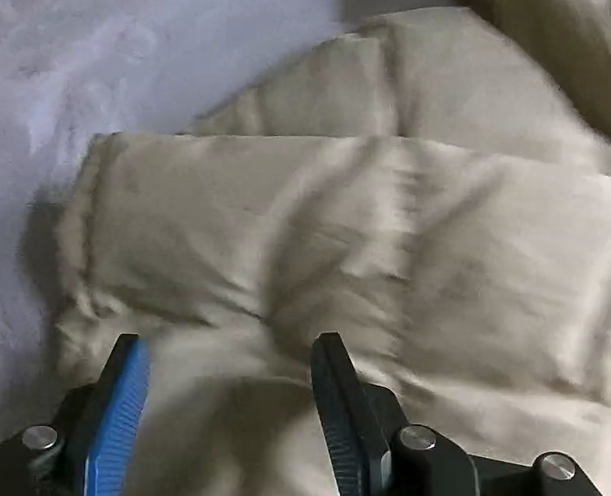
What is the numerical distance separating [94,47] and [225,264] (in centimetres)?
14.5

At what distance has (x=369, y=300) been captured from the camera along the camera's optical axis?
126 millimetres

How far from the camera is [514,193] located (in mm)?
143

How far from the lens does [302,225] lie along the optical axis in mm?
129

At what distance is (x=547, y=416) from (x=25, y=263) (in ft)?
0.585

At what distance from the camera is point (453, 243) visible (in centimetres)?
13.4

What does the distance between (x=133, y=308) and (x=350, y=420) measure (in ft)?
0.222

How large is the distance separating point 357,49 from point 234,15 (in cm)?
8.0

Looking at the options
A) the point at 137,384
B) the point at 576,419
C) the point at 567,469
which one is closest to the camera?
the point at 567,469

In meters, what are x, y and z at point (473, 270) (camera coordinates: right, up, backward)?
(0.048, -0.007, -0.132)

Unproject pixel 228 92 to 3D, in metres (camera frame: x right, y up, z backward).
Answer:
(-0.031, 0.065, -0.193)

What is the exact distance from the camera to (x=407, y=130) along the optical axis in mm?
153

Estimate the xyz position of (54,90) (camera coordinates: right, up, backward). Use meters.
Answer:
(-0.109, 0.069, -0.184)

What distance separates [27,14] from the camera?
0.671ft

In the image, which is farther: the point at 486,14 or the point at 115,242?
the point at 486,14

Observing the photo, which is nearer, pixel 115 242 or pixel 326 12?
pixel 115 242

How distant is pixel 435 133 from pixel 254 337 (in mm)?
88

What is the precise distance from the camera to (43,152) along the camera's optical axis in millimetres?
171

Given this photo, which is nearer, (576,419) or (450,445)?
(450,445)

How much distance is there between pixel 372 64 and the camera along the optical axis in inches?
6.45

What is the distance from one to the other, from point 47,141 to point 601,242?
20.8 centimetres

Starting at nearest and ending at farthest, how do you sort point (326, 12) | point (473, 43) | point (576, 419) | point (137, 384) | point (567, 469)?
point (567, 469) < point (137, 384) < point (576, 419) < point (473, 43) < point (326, 12)

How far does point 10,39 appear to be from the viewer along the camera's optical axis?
0.641ft
